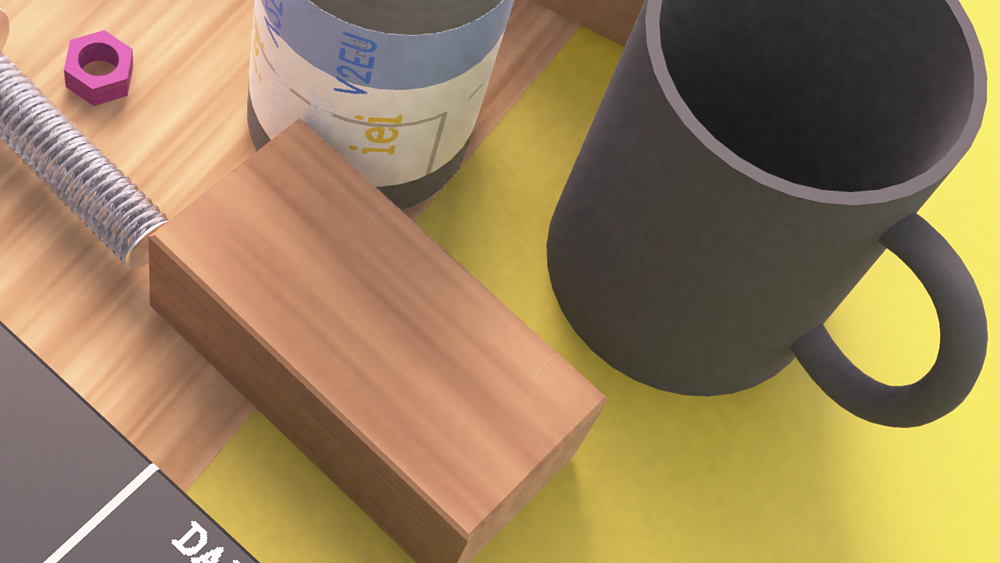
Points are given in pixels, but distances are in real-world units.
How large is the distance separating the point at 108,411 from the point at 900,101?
0.662 ft

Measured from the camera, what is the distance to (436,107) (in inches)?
15.24

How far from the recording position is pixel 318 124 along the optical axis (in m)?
0.393

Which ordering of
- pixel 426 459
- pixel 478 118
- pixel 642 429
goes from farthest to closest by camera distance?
1. pixel 478 118
2. pixel 642 429
3. pixel 426 459

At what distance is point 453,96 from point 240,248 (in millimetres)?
62

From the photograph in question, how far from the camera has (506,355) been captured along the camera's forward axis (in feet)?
1.225

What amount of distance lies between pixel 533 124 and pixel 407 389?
0.365 feet

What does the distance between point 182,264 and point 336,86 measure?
5.4 cm

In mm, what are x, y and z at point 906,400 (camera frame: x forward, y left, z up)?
(376, -93, -27)

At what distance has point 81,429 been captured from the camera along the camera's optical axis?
0.997 ft

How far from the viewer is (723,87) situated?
42.5cm

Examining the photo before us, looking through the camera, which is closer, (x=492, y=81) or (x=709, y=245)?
(x=709, y=245)

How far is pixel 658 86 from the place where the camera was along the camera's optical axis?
0.338 m

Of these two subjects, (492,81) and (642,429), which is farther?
(492,81)

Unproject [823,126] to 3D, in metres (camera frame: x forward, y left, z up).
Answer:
(0.418, -0.083, 0.039)

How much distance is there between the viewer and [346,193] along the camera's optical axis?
0.384m

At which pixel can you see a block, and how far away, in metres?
(369,347), 0.368 metres

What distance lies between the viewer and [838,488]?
417 mm
